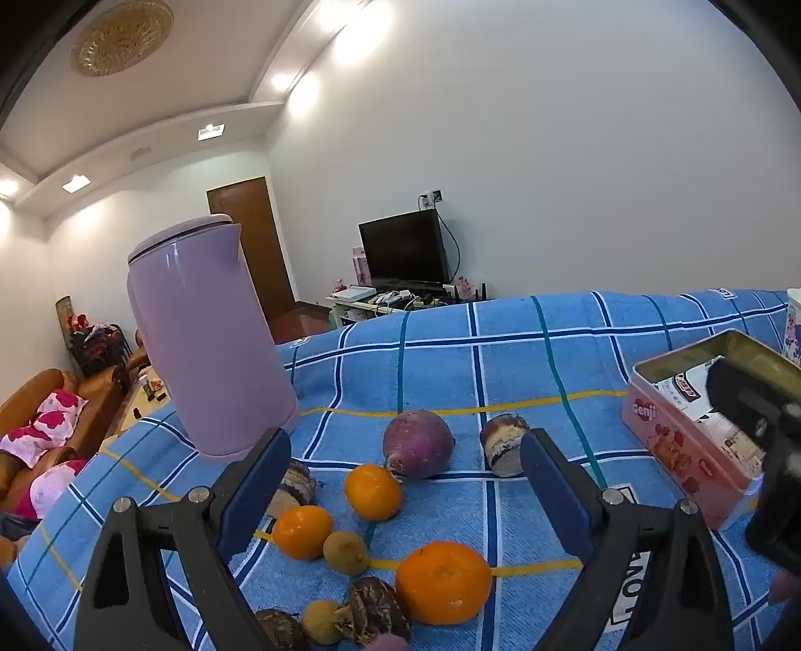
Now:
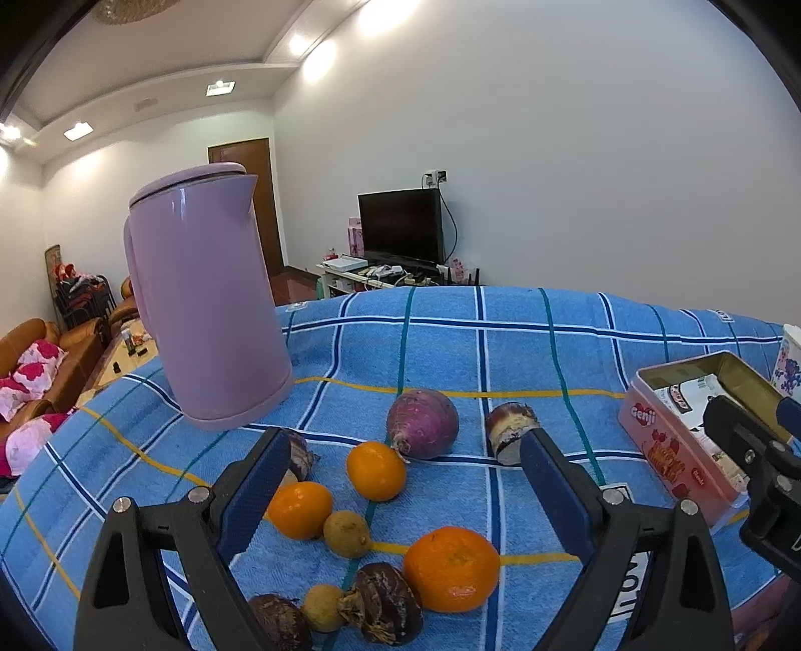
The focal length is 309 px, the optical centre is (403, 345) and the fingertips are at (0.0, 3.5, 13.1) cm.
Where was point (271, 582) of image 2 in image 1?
[278, 600]
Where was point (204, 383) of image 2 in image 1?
[213, 421]
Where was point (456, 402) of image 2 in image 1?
[452, 420]
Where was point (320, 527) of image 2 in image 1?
[320, 547]
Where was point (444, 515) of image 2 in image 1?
[441, 530]
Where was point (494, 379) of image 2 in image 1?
[492, 393]
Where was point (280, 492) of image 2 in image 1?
[282, 514]
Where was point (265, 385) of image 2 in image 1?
[272, 420]
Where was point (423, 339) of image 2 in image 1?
[420, 361]
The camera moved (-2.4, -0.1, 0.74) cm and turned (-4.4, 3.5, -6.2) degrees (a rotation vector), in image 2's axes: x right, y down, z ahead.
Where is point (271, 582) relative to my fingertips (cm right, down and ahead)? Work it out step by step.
In image 1: (278, 600)
Lens distortion: too large to triangulate
Depth by eye ≈ 12.4 cm
Right of the camera ≈ -7.5 cm
Down from the camera ≈ 13.5 cm
Offset = (right, down, depth) - fingertips = (-7.5, 13.5, 12.4) - (0.0, 3.5, 13.1) = (-7.5, 10.0, -0.7) cm
Between the fingers? no
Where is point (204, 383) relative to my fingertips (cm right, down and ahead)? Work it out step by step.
In image 1: (213, 421)
Lens distortion: too large to triangulate
Depth by eye ≈ 23.0 cm
Right of the camera ≈ -17.6 cm
Down from the camera ≈ 3.4 cm
Offset = (right, down, depth) - fingertips = (-17.6, 3.4, 23.0) - (0.0, 3.5, 13.1) = (-17.6, -0.1, 9.9) cm
Between the fingers? no
